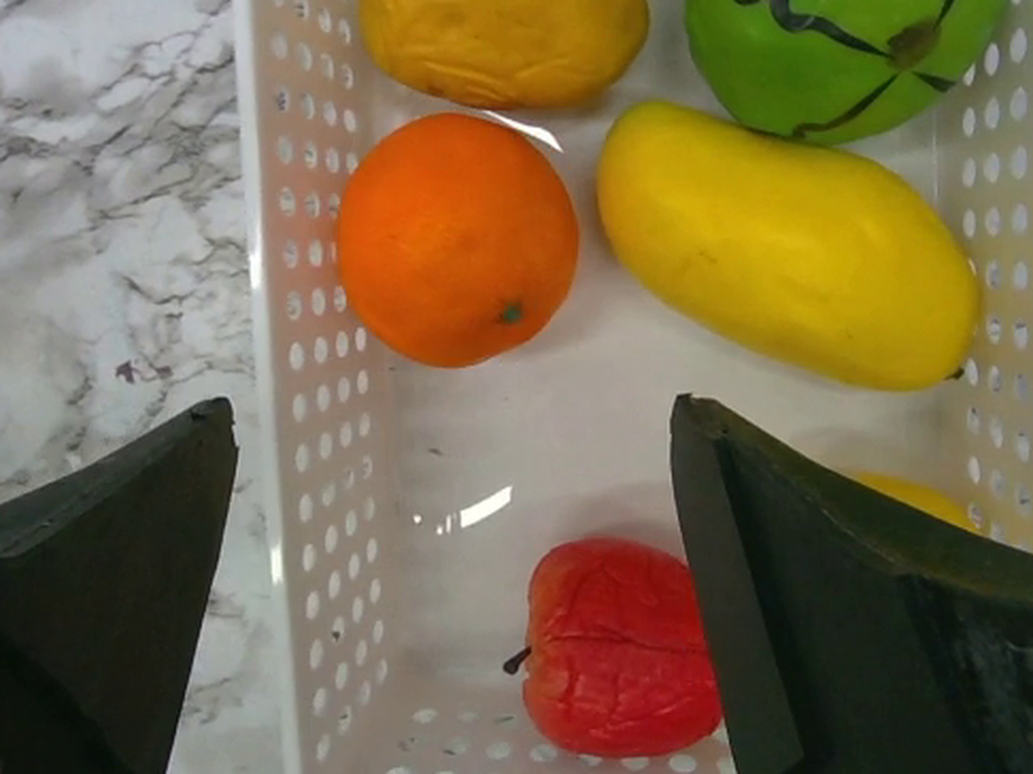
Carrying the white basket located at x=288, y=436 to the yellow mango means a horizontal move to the right in the frame.
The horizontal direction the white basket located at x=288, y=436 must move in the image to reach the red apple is right.
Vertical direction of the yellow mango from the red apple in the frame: up
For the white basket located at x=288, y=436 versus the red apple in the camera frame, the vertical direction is up.
